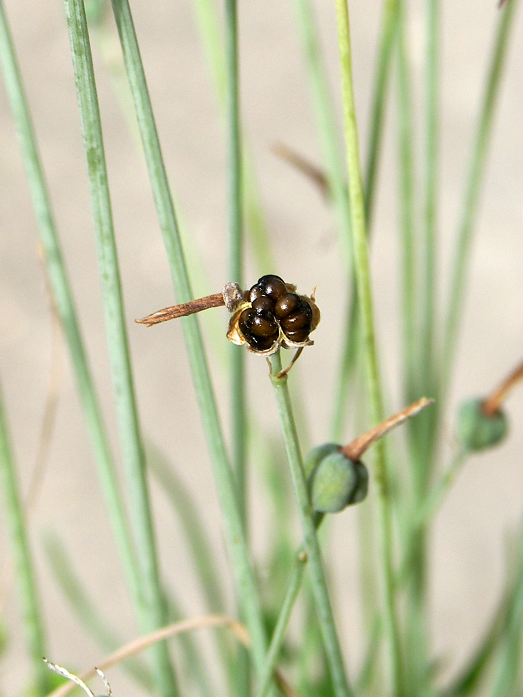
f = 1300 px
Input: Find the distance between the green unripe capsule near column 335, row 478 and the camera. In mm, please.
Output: 144
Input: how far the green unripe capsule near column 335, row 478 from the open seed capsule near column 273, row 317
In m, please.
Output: 0.028
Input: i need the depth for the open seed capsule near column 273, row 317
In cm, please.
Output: 12.3
